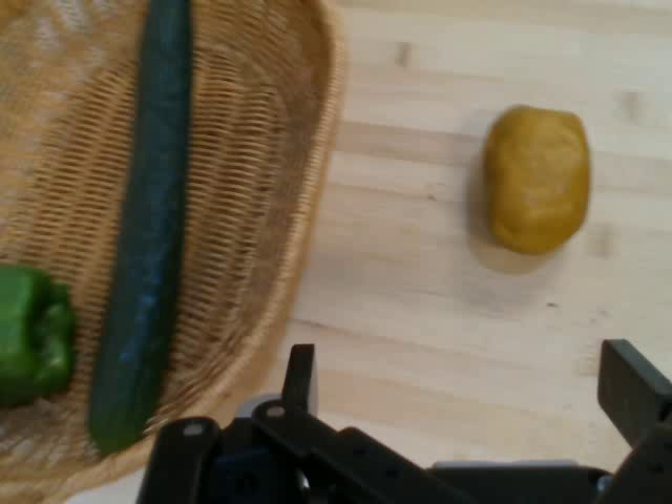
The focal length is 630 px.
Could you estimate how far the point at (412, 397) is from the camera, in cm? Approximately 35.7 centimetres.
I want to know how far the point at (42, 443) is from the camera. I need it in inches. It's about 14.4 inches away.
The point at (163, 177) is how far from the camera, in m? The depth is 0.365 metres.
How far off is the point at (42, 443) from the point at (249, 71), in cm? 27.4 centimetres
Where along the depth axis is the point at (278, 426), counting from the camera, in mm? The point at (278, 426) sits about 122 millimetres away.
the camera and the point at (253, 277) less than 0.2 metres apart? No
